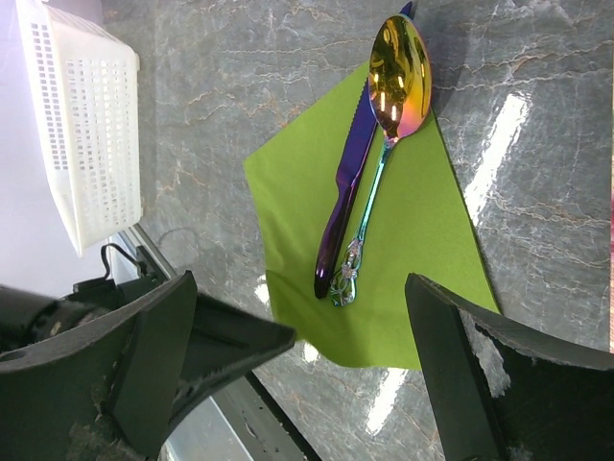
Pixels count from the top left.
Q1. Please say whether the napkin located at (420, 230) lies to the right of the robot's hand.
A1. Yep

Q2. Given the gripper's current pointing direction, how far ahead of the fingertips is the napkin located at (420, 230), in centimetres? Digits only.
A2. 7.0

Q3. Give the straight-line distance between the spoon located at (399, 67) and the tool tip. Give it in centimetres. Digits only.
A3. 12.7

